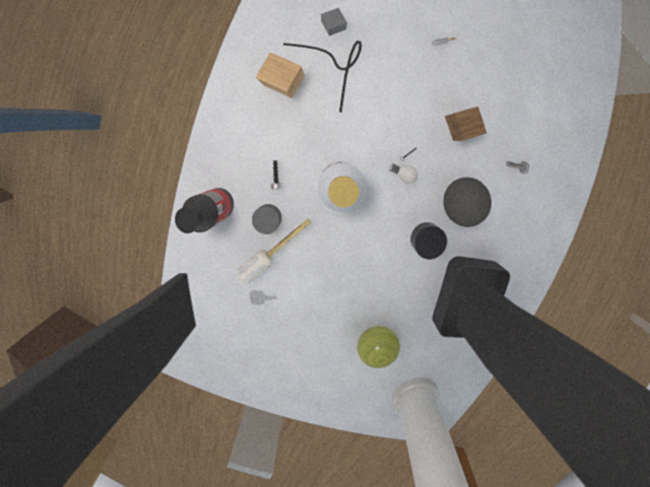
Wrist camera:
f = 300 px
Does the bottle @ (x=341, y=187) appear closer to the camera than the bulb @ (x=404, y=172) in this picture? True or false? true
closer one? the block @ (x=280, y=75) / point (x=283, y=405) the block @ (x=280, y=75)
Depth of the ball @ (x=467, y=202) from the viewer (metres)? 0.334 m
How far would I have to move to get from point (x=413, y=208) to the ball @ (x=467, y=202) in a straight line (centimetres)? 8.4 cm
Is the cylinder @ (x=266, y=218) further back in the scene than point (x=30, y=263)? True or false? false
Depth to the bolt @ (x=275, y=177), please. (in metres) 0.383 m
